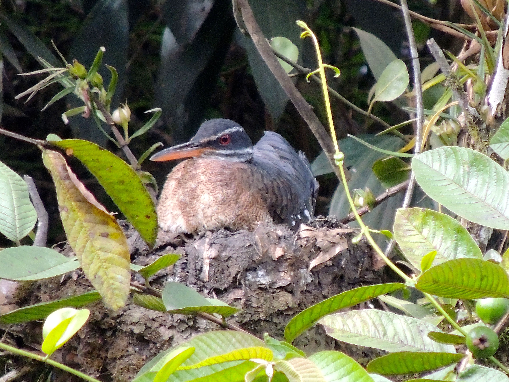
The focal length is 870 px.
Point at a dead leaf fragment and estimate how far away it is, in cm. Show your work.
Position in the image: (91, 234)
Edges: (51, 151), (124, 304)
Span in the image = √((124 − 51)² + (304 − 151)²) = 170 px
Physical span ≈ 12.5 cm
Depth = focal length × physical span / span in the image = 870 × 12.5 / 170 = 64.0 cm
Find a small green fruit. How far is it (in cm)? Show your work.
Position in the image: (482, 342)
Edges: (472, 329), (492, 354)
Span in the image = √((492 − 472)² + (354 − 329)²) = 32 px
Physical span ≈ 2.4 cm
Depth = focal length × physical span / span in the image = 870 × 2.4 / 32 = 65.2 cm
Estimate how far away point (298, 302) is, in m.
0.93
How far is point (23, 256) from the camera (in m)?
0.66
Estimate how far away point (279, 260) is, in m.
0.95
